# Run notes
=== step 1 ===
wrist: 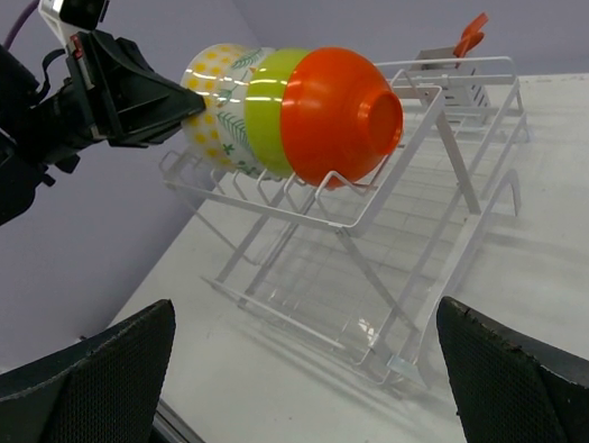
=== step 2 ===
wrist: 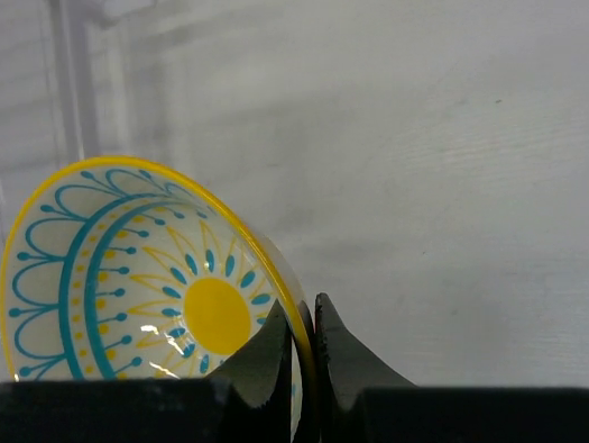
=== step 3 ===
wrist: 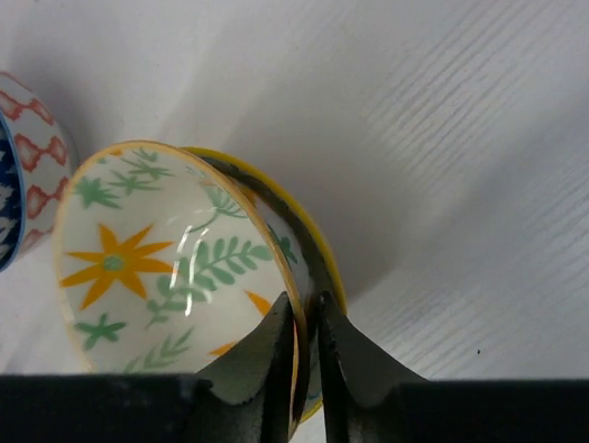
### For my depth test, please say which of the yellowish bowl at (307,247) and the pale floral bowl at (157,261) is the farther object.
the pale floral bowl

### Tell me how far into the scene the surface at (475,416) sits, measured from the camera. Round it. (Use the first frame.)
0.11 m

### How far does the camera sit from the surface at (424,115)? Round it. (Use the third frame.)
0.17 m

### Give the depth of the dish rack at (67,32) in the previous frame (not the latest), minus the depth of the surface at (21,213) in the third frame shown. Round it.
0.23 m

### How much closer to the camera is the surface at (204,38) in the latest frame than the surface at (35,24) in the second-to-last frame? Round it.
0.25 m

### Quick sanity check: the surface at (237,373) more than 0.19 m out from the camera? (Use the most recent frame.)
no

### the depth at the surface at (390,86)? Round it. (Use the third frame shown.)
0.18 m

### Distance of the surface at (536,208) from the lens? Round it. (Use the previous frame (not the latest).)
0.29 m

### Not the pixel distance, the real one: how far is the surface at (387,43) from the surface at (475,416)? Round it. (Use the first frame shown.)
0.81 m

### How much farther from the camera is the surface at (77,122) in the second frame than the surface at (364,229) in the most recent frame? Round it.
0.24 m

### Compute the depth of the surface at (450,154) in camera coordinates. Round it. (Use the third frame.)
0.17 m

